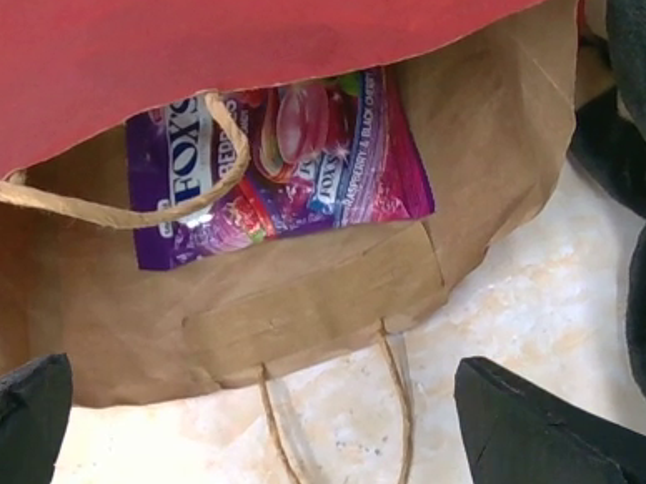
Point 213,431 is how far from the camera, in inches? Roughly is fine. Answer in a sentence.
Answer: The distance between the camera and point 213,431 comes out to 14 inches.
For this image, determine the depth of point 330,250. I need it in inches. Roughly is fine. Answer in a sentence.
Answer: Point 330,250 lies at roughly 15 inches from the camera.
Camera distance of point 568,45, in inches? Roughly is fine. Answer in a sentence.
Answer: Measured from the camera, point 568,45 is 9 inches away.
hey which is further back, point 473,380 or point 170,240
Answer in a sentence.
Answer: Between point 170,240 and point 473,380, the one that lies farther from the camera is point 170,240.
